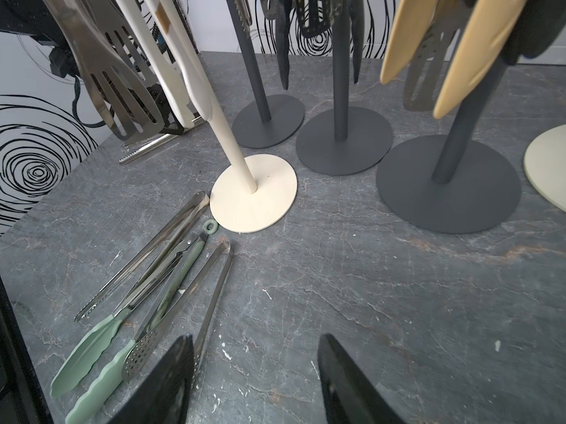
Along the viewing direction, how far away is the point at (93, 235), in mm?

about 388 mm

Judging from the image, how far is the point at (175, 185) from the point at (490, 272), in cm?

about 43.4 cm

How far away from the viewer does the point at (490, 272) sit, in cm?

about 25.3 cm

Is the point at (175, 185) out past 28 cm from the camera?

yep

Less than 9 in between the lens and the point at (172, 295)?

nope

